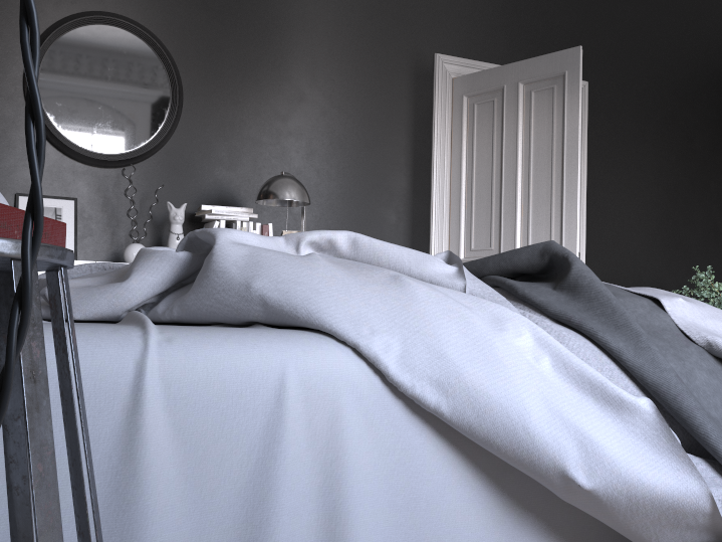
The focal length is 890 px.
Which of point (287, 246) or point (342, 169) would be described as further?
point (342, 169)

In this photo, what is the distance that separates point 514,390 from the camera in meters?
1.70

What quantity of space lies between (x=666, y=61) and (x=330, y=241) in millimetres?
6112

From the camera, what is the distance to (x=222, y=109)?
562 cm

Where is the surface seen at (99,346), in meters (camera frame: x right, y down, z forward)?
(-0.44, 0.13, 1.48)

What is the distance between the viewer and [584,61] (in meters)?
6.99

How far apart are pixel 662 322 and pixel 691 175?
5.89 metres

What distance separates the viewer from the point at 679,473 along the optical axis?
167cm

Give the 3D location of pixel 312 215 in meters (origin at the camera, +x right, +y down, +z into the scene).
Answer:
(-0.32, -0.36, 5.88)

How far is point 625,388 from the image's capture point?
1.82 m

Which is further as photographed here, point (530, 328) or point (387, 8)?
point (387, 8)

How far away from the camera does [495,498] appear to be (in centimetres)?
180

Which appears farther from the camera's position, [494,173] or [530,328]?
[494,173]

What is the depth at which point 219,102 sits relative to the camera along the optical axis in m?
5.61

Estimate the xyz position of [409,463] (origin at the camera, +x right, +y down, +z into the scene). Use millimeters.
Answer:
(93, 370, 1714)

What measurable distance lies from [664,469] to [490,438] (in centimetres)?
33

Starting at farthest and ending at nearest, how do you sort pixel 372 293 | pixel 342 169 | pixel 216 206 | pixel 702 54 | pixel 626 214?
pixel 702 54 → pixel 626 214 → pixel 342 169 → pixel 216 206 → pixel 372 293

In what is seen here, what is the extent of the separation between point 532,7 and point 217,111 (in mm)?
2679

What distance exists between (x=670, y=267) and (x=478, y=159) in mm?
2171

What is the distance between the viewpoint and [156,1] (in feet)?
17.9

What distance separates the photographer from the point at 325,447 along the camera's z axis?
1.63 metres

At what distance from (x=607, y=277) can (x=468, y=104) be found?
1.83 meters

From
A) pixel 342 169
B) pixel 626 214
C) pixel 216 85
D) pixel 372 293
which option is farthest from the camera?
pixel 626 214
